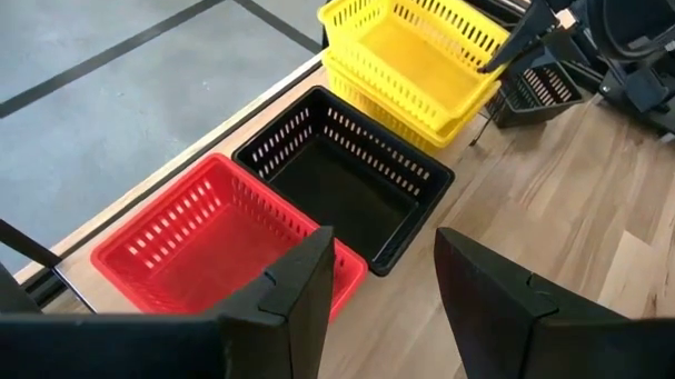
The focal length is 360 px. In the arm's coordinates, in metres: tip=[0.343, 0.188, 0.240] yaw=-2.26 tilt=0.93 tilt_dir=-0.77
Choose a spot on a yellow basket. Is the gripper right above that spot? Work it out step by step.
Yellow basket: pixel (414, 40)
Spot straight below the gripper: (340, 357)
Offset right in the image ≈ 0.088 m
Offset up in the image ≈ 0.392 m
Image right, in the arm's axes = (cos(yaw), sin(yaw)) = (cos(-2.26), sin(-2.26)) = (-0.636, -0.772)
Image up, in the arm's axes = (-sin(yaw), cos(yaw)) = (0.772, -0.636)
Move = offset right × image right + offset up × image up = 0.088 × (-0.636, -0.772) + 0.392 × (0.772, -0.636) = (0.247, -0.317) m
Goal = tip + move = (0.343, 0.188) + (0.247, -0.317) = (0.590, -0.129) m
Distance to move = √(0.247² + (-0.317)²) = 0.402 m
Lined up (within 0.02 m)? 0.402 ≥ 0.02, so no
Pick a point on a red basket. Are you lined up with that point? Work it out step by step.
Red basket: pixel (216, 229)
Spot straight below the gripper: (340, 357)
Offset right in the image ≈ -0.123 m
Offset up in the image ≈ 0.104 m
Image right, in the arm's axes = (cos(yaw), sin(yaw)) = (cos(-2.26), sin(-2.26)) = (-0.636, -0.772)
Image up, in the arm's axes = (-sin(yaw), cos(yaw)) = (0.772, -0.636)
Move = offset right × image right + offset up × image up = -0.123 × (-0.636, -0.772) + 0.104 × (0.772, -0.636) = (0.159, 0.029) m
Goal = tip + move = (0.343, 0.188) + (0.159, 0.029) = (0.502, 0.217) m
Distance to move = √(0.159² + 0.029²) = 0.162 m
Lined up (within 0.02 m)? 0.162 ≥ 0.02, so no
